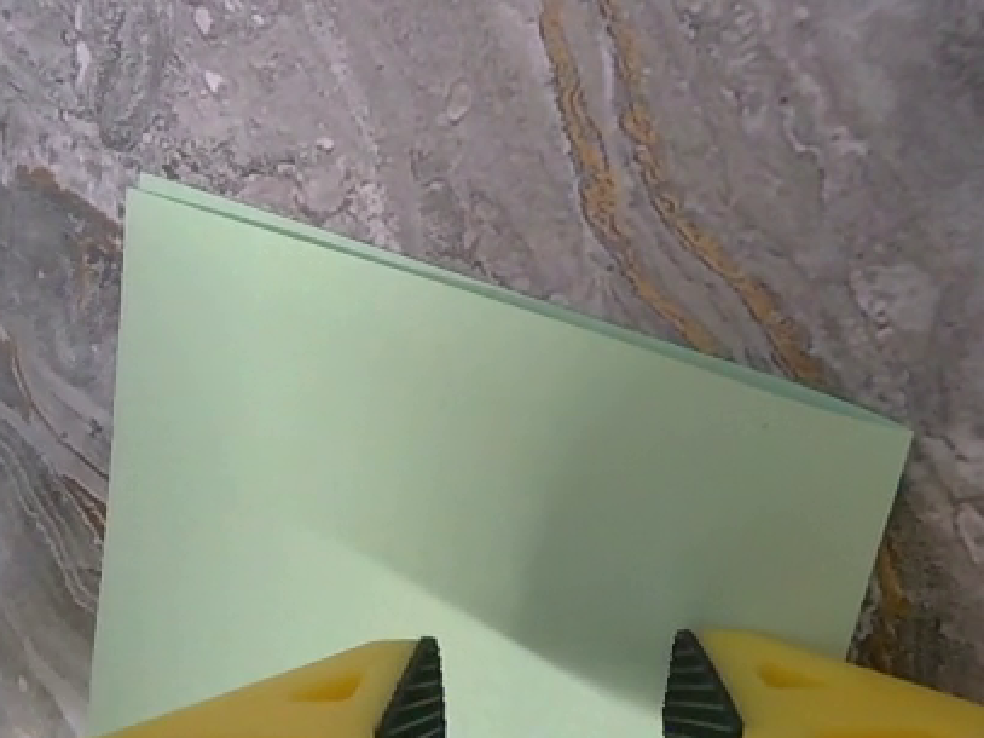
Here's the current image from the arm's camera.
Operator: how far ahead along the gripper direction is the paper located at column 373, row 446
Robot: About 0.022m along the axis.
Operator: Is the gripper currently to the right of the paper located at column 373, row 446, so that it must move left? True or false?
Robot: true
